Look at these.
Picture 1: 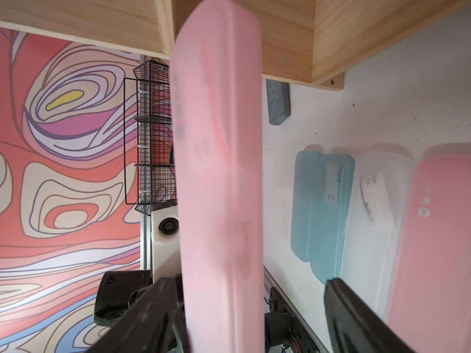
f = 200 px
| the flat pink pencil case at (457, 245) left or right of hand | Right |
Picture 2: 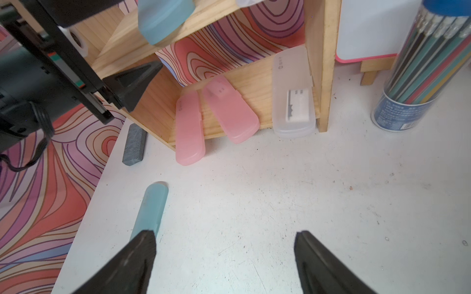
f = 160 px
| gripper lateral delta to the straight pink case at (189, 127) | Left by 10.1 centimeters |
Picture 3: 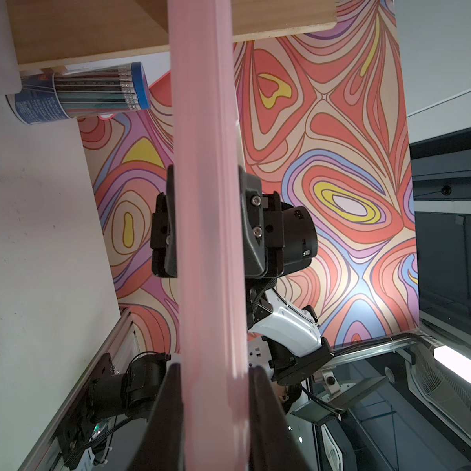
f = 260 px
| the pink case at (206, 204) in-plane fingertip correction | Left by 0.6 centimeters, up by 6.2 centimeters |
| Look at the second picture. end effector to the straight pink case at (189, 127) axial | 33.6 centimeters |
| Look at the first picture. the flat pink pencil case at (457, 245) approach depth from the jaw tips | 8.0 centimeters |
